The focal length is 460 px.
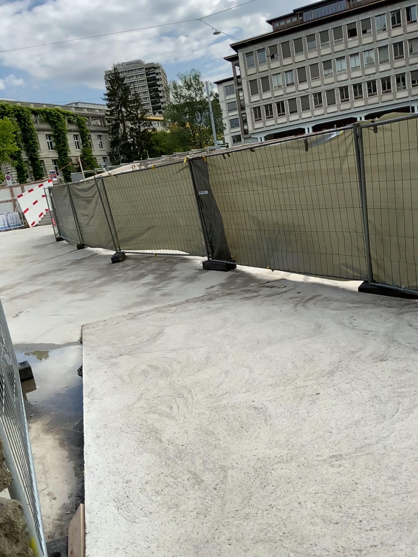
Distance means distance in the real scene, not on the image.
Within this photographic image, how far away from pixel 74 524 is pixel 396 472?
1.54 metres

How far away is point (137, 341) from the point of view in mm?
4996

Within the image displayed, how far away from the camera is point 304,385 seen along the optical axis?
320 cm

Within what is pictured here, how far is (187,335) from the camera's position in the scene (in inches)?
192

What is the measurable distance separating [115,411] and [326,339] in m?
1.88

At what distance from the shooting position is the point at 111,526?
6.76ft

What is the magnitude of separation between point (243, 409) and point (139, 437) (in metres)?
0.68

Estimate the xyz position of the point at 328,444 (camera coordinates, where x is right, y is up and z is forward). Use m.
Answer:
(0.63, -0.88, 2.44)

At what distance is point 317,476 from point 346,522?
320mm

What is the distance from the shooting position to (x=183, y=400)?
130 inches

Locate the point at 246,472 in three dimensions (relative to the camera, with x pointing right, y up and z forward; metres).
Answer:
(0.18, -0.97, 2.30)

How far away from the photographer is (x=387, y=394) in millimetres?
2885

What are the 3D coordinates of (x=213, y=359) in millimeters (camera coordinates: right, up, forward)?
(31, -715, 4027)

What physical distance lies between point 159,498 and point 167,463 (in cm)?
29

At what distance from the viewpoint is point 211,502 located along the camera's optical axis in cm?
211

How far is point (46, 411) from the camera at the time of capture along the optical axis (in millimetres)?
3896

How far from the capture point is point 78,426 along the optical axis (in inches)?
142
